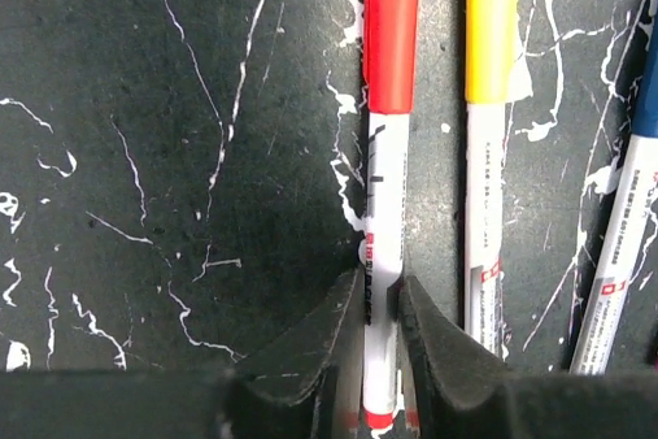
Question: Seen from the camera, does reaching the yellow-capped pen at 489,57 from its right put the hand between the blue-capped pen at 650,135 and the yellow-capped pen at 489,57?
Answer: Yes

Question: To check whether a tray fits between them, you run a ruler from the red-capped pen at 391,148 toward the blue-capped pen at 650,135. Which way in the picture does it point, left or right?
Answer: Right

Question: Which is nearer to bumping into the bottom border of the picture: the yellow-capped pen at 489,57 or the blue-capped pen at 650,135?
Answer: The blue-capped pen

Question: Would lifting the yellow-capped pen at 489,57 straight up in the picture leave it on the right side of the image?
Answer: Yes

